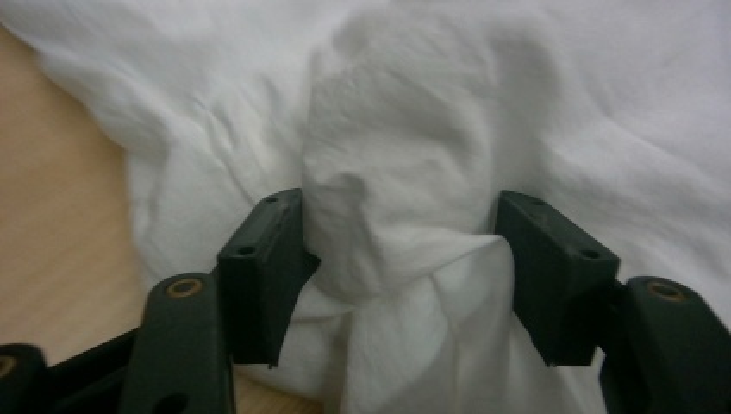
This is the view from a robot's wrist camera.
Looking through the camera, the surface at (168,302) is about 6.3 cm away.
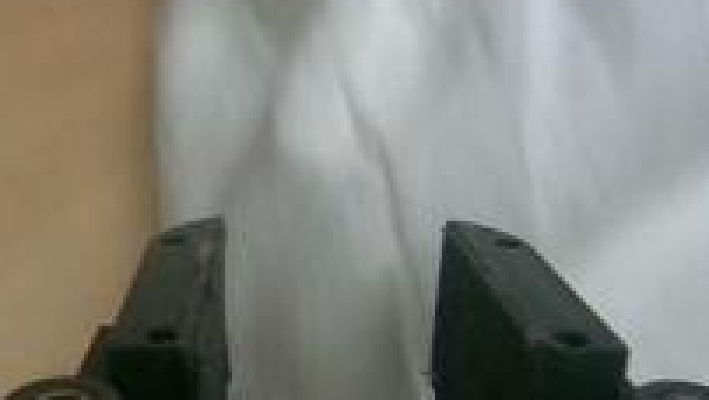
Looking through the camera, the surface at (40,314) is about 15.4 cm away.
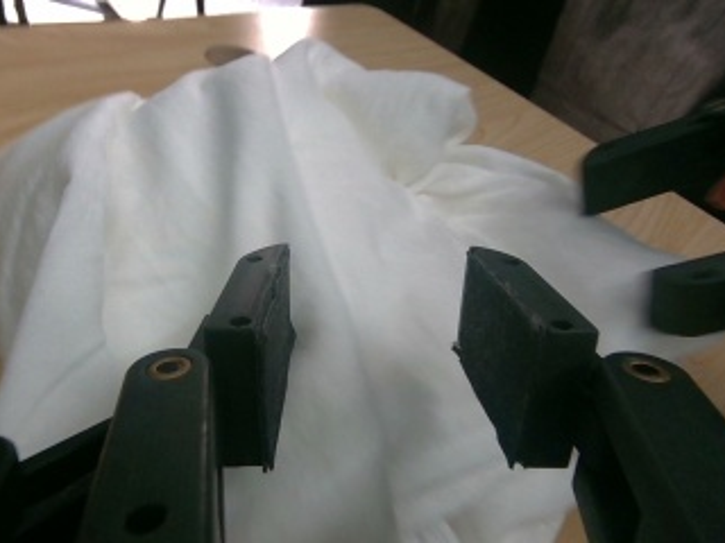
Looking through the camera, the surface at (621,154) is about 17.6 cm away.
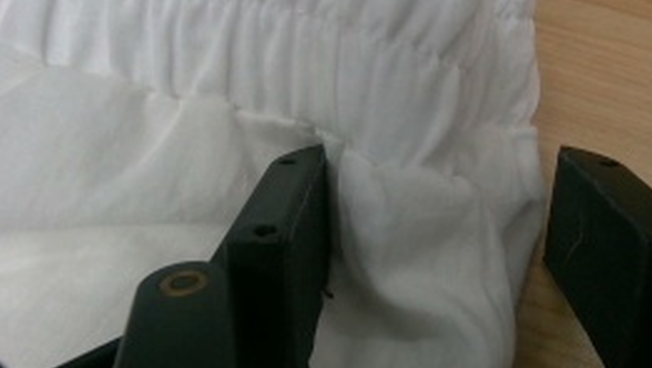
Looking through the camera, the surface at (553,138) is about 9.8 cm away.
